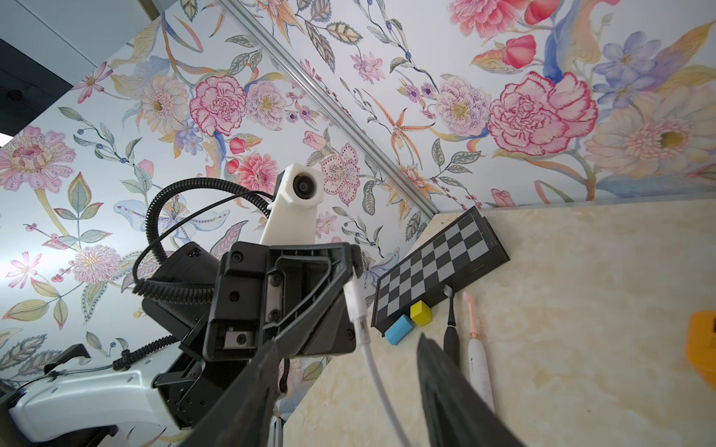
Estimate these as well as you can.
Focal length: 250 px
In a left-to-right mirrored copy of this picture, which half holds the white-and-pink electric toothbrush at <479, 360>: left or right? left
Imagine wiping the image blank with a sideways stroke beginning at the left border. Does the white-and-pink electric toothbrush at <479, 360> vanish ahead of the centre point? no
